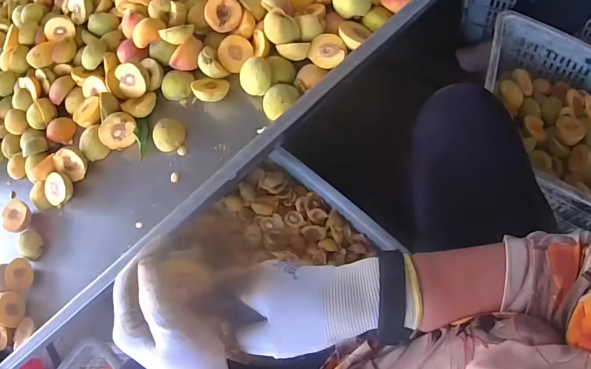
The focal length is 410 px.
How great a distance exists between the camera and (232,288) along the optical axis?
12.58 inches

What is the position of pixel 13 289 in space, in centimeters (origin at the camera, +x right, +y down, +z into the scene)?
(-49.1, 19.0, 57.9)

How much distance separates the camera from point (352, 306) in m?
0.30

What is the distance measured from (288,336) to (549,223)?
378 millimetres

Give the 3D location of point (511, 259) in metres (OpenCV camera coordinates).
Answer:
(0.175, 0.056, 0.289)

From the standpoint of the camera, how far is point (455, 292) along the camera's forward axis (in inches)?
11.45

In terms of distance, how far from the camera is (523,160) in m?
0.46

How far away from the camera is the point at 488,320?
0.27 meters

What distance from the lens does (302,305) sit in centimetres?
29.6

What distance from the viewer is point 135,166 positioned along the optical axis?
640mm

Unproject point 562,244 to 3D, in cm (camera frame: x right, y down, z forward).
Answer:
(22.4, 4.6, 28.1)

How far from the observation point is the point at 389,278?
11.76 inches

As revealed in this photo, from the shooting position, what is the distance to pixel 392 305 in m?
0.29
